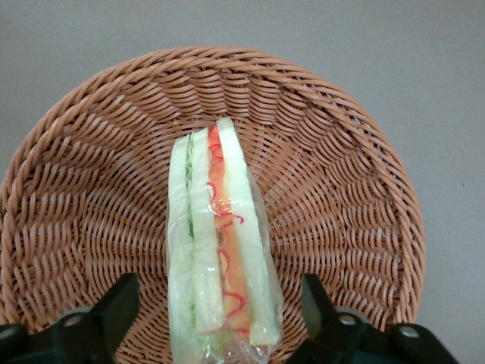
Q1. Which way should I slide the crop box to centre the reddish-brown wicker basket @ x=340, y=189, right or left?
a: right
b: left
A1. a: right

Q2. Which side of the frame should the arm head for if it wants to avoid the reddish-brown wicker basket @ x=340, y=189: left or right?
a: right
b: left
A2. b: left

